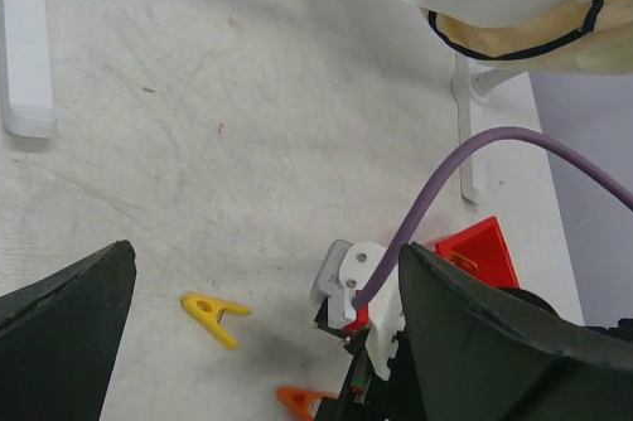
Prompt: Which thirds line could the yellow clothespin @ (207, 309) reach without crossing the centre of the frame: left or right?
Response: left

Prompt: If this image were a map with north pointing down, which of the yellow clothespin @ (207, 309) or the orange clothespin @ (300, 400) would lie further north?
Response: the orange clothespin

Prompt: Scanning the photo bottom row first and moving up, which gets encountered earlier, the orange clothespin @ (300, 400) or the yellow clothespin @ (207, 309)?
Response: the orange clothespin

